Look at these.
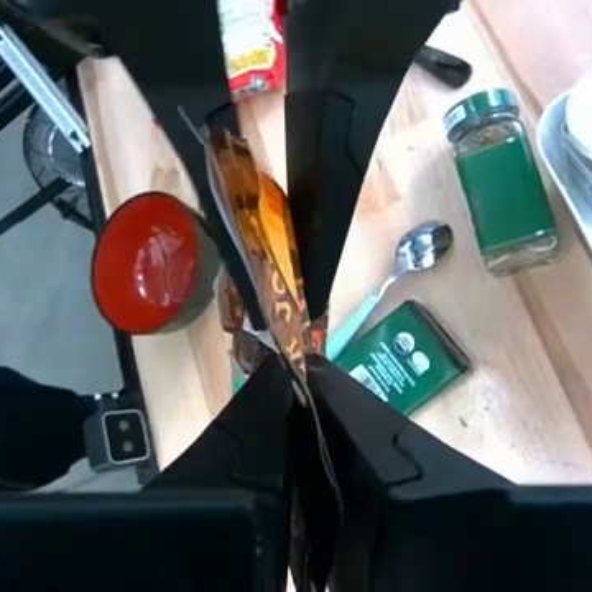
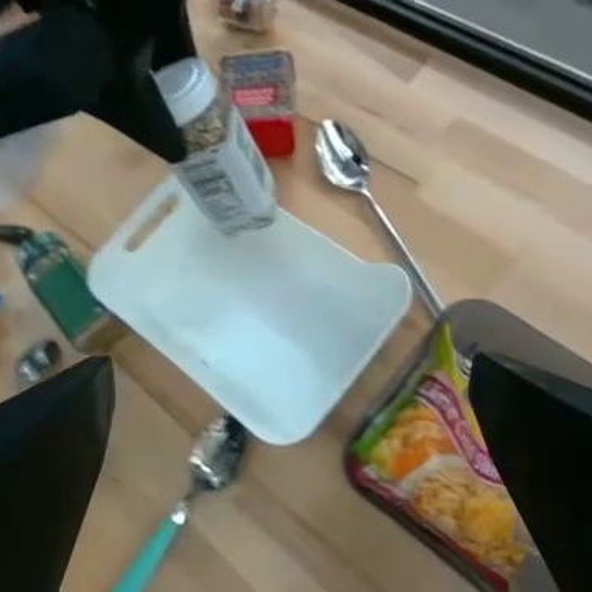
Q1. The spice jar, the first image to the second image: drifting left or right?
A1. Left.

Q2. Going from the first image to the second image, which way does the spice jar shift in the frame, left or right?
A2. Left.

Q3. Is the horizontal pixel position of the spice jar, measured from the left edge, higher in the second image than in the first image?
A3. No.

